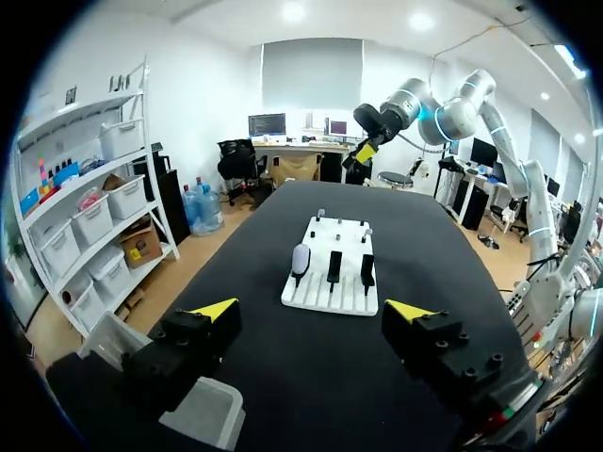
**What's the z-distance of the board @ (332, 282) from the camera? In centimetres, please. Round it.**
I'd say 31 cm.

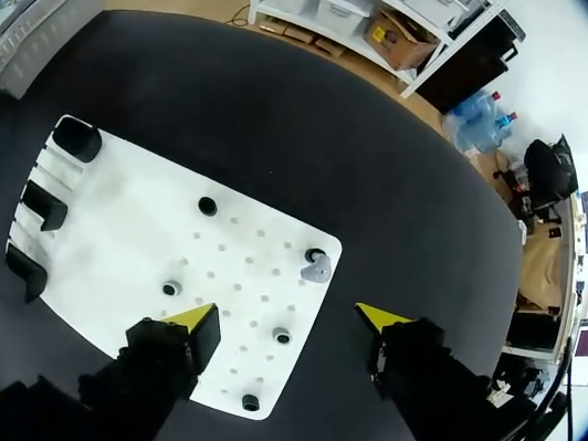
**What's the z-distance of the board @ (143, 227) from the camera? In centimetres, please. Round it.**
I'd say 14 cm.

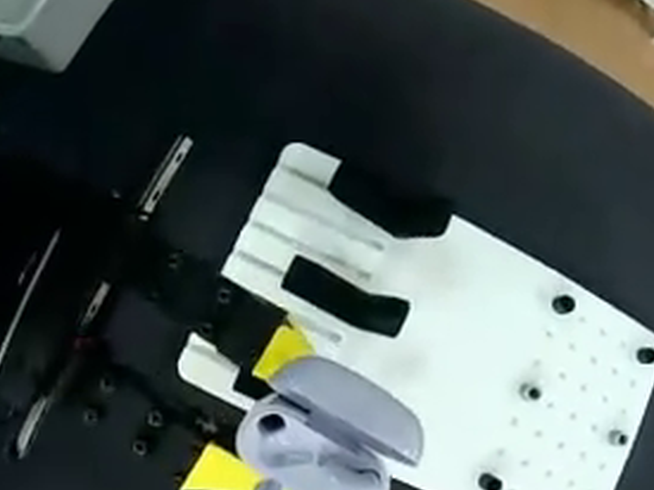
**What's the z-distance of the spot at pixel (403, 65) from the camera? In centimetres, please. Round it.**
I'd say 34 cm.

